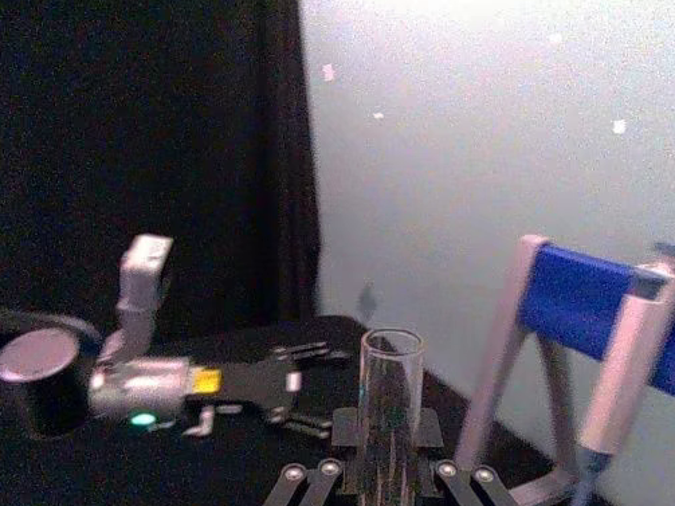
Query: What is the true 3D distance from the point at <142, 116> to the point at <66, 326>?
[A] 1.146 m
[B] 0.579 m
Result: B
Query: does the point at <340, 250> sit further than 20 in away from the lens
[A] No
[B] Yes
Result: B
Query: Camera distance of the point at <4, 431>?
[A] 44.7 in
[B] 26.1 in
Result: B
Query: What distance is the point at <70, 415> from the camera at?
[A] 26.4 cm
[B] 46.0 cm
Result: B
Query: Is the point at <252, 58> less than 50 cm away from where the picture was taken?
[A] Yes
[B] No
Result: B
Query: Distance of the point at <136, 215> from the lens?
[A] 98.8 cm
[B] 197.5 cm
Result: A
